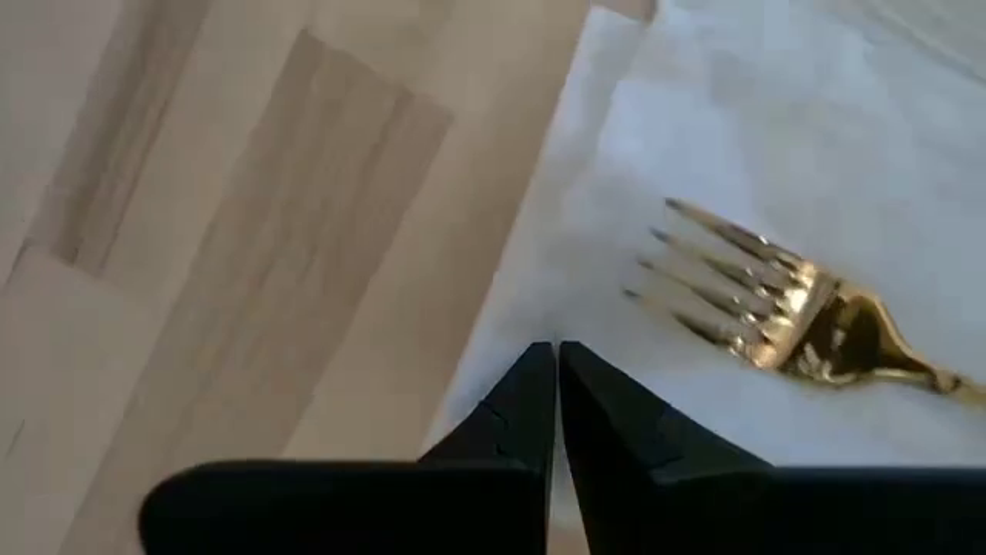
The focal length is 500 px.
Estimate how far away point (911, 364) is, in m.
0.106
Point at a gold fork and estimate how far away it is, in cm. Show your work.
Pixel: (763, 301)
Edges: (788, 375), (838, 277)
Span in the image = sqrt((838 - 788)^2 + (375 - 277)^2) = 110 px
Real span: about 2.3 cm
Distance from the camera = focal length * real span / span in the image = 500 * 2.3 / 110 = 10.5 cm
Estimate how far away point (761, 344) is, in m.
0.107
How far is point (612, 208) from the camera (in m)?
0.107
